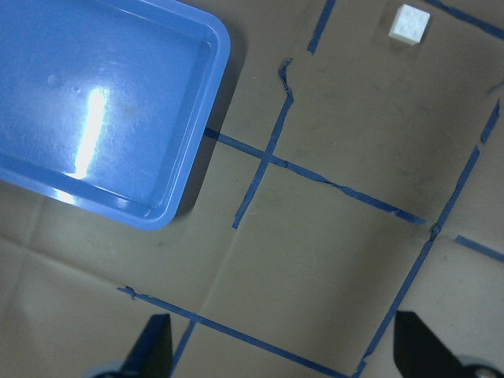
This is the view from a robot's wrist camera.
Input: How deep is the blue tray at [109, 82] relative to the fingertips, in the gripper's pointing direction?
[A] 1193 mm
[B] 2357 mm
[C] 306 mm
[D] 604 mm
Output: C
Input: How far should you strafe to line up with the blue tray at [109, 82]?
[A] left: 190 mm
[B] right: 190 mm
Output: A
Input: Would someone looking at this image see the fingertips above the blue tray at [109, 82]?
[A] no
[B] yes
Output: A
